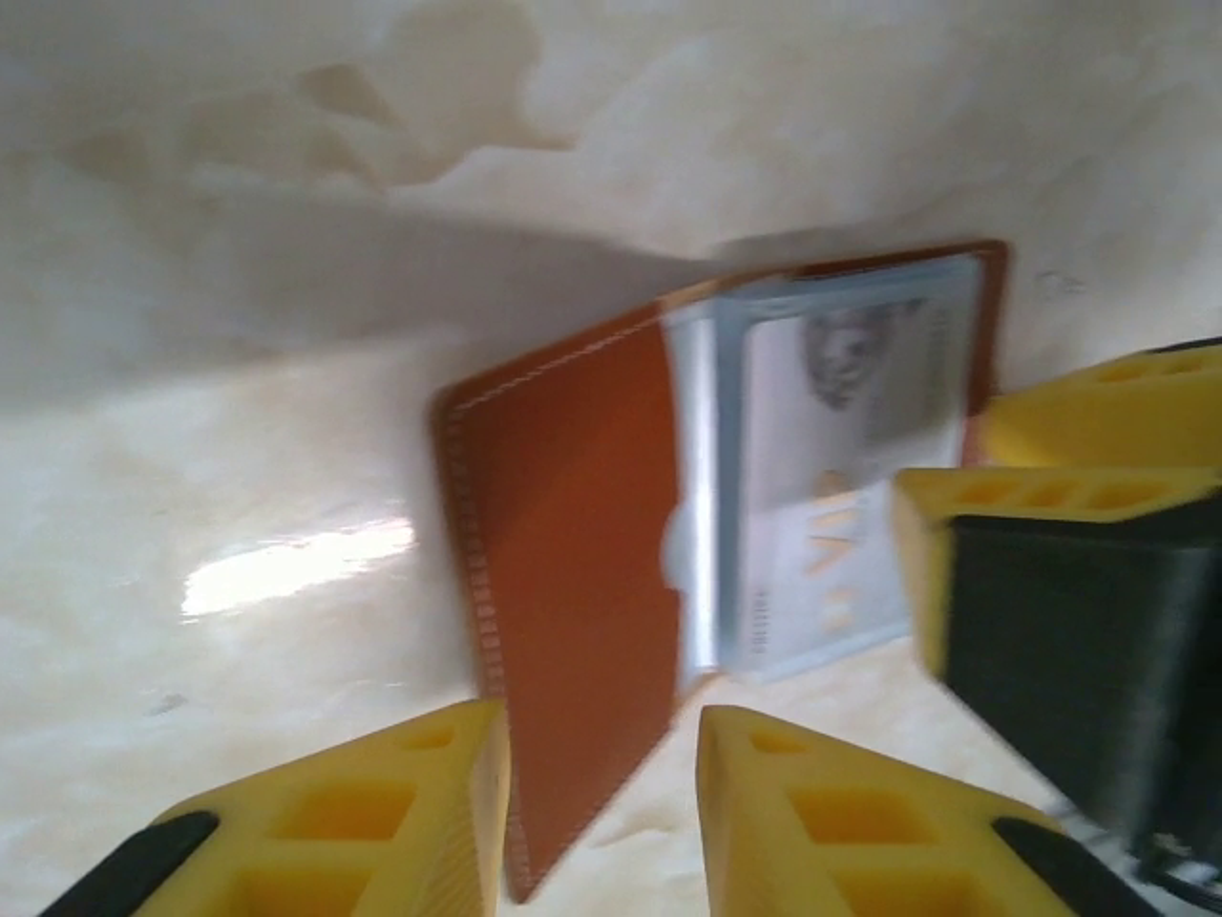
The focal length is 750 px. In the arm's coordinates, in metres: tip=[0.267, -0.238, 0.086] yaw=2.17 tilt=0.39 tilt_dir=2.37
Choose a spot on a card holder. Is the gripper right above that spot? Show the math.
Card holder: pixel (583, 505)
Going straight down, the gripper lands at: (487, 530)
Gap right in the picture ≈ 0.021 m
Gap up in the picture ≈ 0.002 m
Picture right, in the arm's axes = (cos(yaw), sin(yaw)) = (cos(2.17), sin(2.17)) = (-0.564, 0.826)
Picture up, in the arm's axes = (-sin(yaw), cos(yaw)) = (-0.826, -0.564)
Move = gap right * picture right + gap up * picture up = 0.021 * (-0.564, 0.826) + 0.002 * (-0.826, -0.564) = (-0.013, 0.016) m
New position = tip + move = (0.267, -0.238) + (-0.013, 0.016) = (0.254, -0.222) m
Distance to move = sqrt((-0.013)^2 + 0.016^2) = 0.021 m
Lined up (within 0.02 m)? 0.021 >= 0.02, so no
